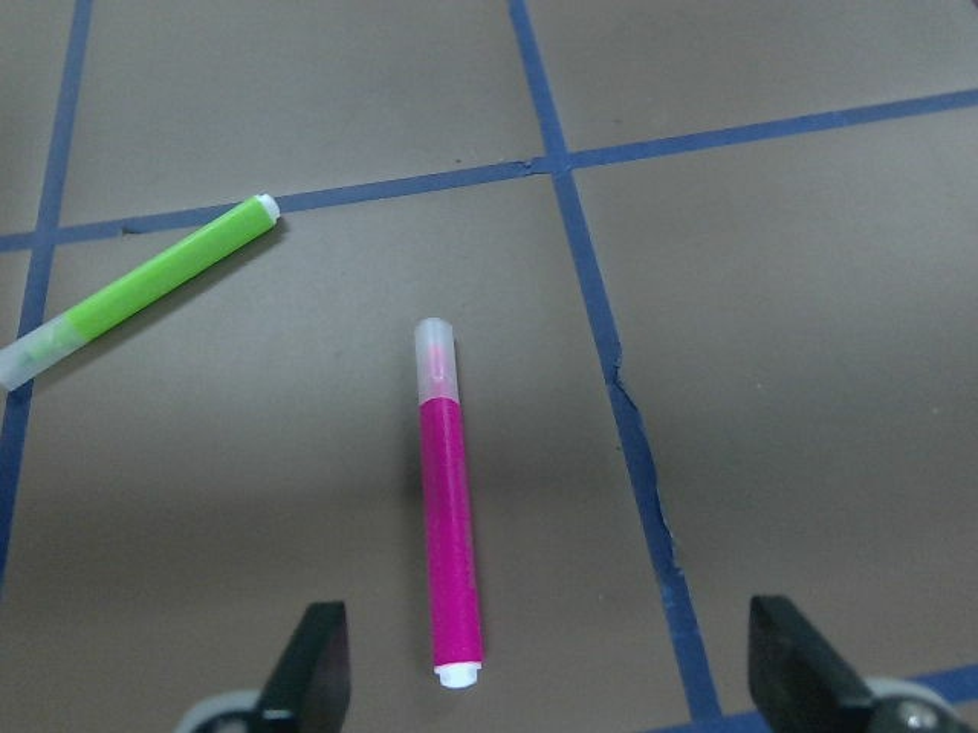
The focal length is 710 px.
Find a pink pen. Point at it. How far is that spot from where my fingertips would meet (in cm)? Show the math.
Where the fingertips would meet: at (544, 622), depth ~ 16.0 cm
Pink pen: at (456, 626), depth ~ 22.8 cm
Forward = object depth - fingertip depth = 22.8 - 16.0 = 6.8 cm
Right of the fingertips ~ -2.3 cm
Down from the fingertips ~ 2.6 cm
Distance = sqrt(forward**2 + right**2 + down**2) = sqrt(6.8**2 + (-2.3)**2 + 2.6**2) = 7.6 cm
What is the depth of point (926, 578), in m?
0.240
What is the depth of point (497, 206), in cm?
32.1
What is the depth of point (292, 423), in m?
0.278
